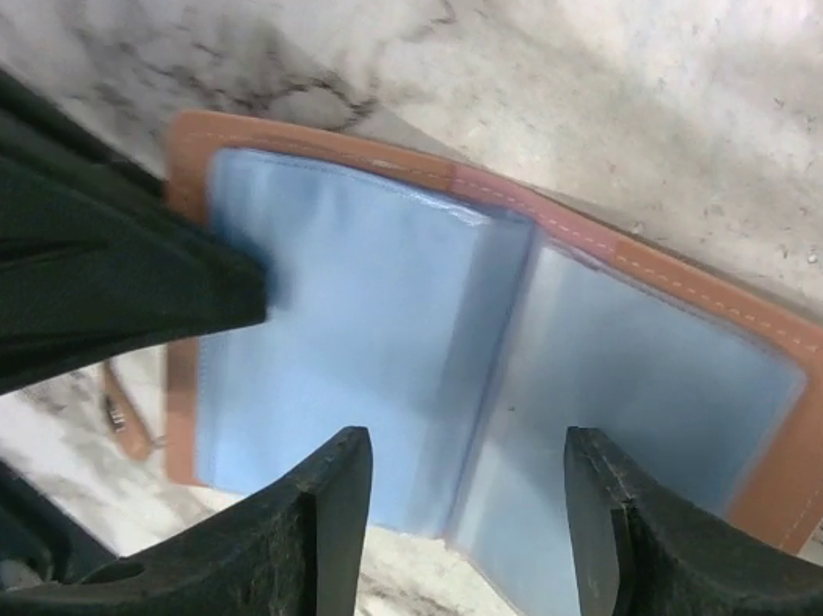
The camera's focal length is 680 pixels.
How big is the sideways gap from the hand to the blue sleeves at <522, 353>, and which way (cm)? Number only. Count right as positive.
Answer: +1.2
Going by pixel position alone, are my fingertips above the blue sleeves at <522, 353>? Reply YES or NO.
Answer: NO
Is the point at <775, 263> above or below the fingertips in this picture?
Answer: above
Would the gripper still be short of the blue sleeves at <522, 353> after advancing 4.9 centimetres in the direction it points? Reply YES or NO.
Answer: NO
